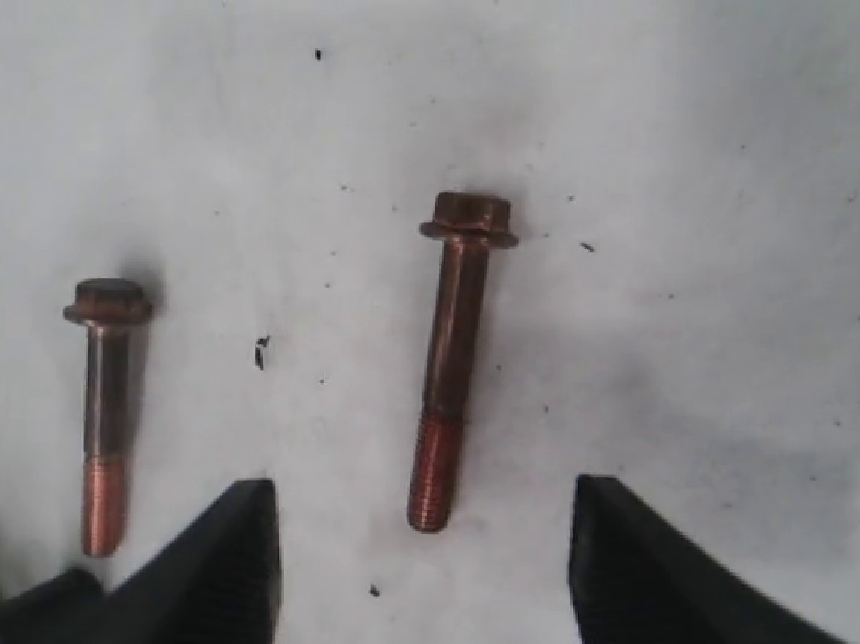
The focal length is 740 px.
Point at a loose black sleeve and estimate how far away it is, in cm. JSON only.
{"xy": [8, 641], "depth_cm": 18.0}
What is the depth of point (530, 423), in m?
0.159
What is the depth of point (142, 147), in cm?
18.4
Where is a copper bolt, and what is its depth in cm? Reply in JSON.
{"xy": [450, 364], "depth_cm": 15.6}
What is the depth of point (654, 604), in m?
0.085
